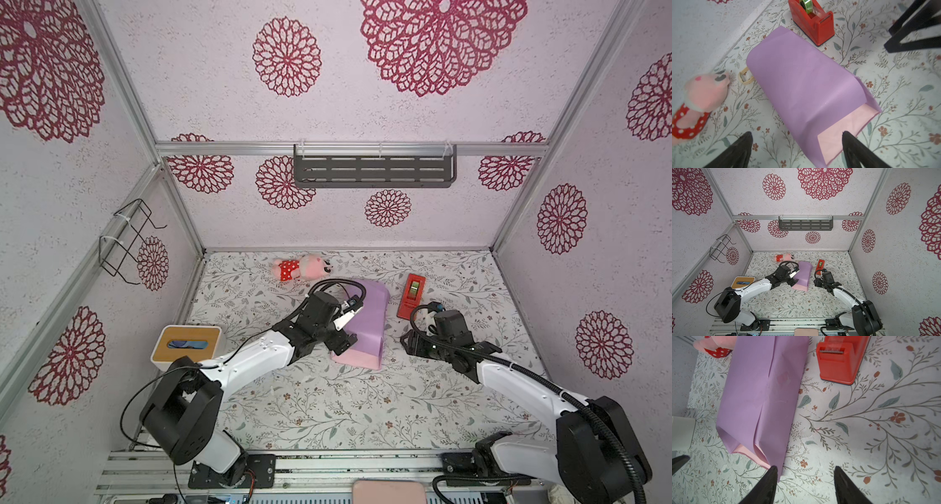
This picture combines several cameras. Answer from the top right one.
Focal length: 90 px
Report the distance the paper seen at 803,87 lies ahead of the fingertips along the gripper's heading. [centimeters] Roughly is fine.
8 centimeters

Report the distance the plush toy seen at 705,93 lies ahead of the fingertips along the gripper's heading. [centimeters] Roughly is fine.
14 centimeters

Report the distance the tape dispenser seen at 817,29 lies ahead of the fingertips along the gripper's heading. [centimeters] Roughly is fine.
20 centimeters

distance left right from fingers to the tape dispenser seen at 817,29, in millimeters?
right: 50 millimeters

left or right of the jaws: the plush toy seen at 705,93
left

